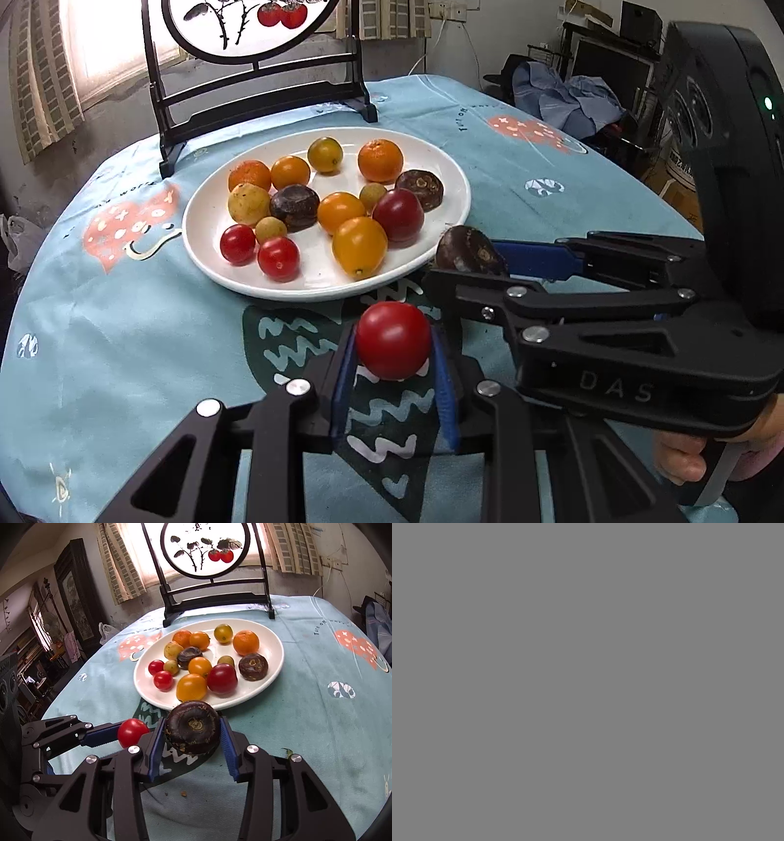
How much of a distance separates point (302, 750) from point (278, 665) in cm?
10.8

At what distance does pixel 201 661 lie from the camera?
0.211m

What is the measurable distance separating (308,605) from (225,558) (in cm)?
32.1

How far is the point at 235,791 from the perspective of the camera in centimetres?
11.2

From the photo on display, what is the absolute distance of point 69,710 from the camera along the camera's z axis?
0.921ft

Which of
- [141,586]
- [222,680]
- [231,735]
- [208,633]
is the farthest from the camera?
[141,586]

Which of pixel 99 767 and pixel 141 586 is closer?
pixel 99 767

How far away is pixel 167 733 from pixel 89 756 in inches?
2.30

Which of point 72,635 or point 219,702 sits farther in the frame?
point 72,635

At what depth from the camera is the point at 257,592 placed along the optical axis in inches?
33.13

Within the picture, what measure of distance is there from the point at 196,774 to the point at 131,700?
0.171 metres

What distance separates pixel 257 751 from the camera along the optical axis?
0.243ft

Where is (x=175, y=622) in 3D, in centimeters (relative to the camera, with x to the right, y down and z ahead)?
(-6.3, -20.3, 47.6)

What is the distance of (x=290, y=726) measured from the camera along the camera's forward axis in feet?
0.463

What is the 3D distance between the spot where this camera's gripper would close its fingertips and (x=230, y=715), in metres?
0.067

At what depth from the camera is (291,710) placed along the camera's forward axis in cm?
15.5

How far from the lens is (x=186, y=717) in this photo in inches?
4.26

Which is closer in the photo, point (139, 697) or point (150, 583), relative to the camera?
point (139, 697)

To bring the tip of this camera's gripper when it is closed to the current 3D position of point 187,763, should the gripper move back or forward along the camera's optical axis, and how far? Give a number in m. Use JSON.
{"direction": "forward", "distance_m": 0.021}

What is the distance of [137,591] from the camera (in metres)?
1.003

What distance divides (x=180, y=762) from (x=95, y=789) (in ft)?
0.385

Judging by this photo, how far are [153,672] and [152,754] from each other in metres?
0.190

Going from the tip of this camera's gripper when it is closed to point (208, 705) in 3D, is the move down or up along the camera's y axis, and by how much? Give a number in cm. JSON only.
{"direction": "up", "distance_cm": 1.9}

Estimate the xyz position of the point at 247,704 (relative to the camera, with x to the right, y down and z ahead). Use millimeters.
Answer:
(69, 28, 186)

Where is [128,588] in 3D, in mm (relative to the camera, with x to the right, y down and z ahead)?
(-543, -779, 977)

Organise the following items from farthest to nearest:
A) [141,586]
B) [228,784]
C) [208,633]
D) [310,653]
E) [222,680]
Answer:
[141,586] > [208,633] > [310,653] > [222,680] > [228,784]

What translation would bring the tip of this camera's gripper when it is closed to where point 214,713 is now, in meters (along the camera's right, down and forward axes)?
(0.015, -0.013, -0.016)
